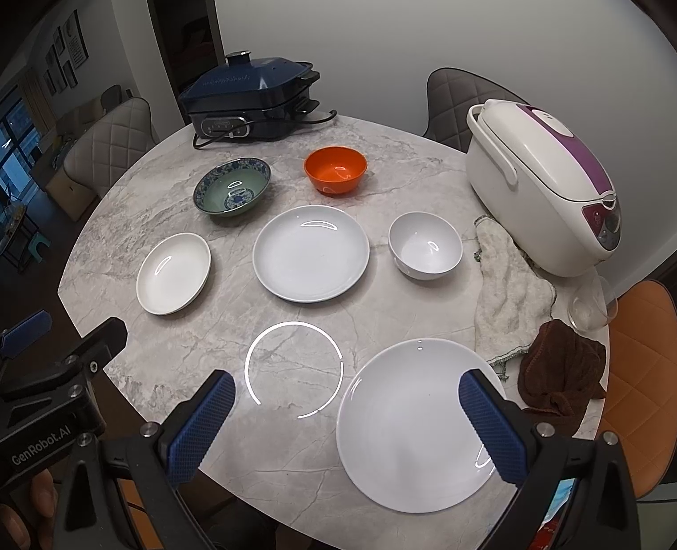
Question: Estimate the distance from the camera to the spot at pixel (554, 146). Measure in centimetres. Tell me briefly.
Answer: Around 27.3 cm.

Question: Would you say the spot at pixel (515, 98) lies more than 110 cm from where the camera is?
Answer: no

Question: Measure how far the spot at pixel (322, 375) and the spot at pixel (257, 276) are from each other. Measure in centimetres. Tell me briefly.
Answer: Looks like 16.2 cm.

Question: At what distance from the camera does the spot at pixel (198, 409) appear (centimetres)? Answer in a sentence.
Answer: The spot at pixel (198, 409) sits about 7.9 cm away.

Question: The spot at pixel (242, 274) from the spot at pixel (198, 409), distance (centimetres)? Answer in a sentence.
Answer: I get 34.1 cm.

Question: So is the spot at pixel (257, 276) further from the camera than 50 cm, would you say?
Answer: no

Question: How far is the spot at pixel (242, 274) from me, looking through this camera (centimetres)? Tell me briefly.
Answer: Close to 40.3 cm.

